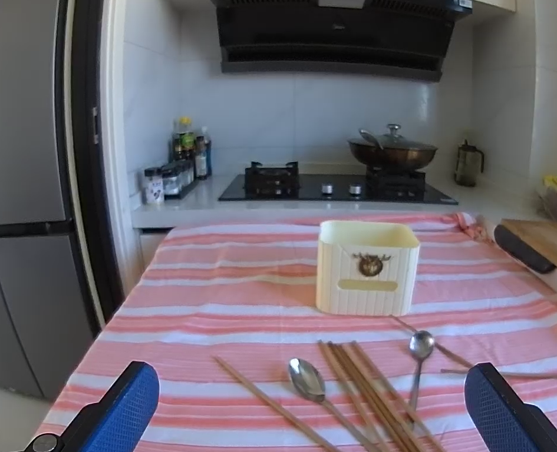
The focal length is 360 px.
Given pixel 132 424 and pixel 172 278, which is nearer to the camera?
pixel 132 424

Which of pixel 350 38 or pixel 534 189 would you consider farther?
pixel 350 38

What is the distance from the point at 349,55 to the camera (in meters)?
1.28

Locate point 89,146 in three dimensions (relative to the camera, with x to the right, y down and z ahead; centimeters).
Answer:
(-50.3, -22.1, 86.3)

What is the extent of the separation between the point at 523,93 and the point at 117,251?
1.39m

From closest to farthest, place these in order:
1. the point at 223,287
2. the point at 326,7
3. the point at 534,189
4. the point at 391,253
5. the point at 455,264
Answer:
the point at 391,253, the point at 223,287, the point at 455,264, the point at 534,189, the point at 326,7

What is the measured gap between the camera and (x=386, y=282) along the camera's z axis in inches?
21.43

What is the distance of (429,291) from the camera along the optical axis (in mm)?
636

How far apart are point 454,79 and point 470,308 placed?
1.21 m

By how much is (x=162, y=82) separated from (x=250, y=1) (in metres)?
0.42

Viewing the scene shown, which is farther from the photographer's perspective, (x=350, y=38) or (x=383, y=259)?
(x=350, y=38)

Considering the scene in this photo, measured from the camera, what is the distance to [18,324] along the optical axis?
1.08 meters

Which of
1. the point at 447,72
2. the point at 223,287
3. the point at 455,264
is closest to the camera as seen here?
the point at 223,287

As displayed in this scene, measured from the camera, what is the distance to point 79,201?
0.91m

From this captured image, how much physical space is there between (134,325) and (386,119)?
128.5 cm

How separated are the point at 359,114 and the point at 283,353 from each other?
120.6cm

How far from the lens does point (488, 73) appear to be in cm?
120.4

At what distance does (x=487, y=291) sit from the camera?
2.034 feet

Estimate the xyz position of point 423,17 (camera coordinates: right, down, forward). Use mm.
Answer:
(507, -786, 1106)

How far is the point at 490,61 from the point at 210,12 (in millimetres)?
1155

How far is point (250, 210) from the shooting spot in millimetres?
980

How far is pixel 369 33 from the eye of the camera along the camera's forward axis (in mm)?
1190

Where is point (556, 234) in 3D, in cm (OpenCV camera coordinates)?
(70.3, 0.4, 72.9)
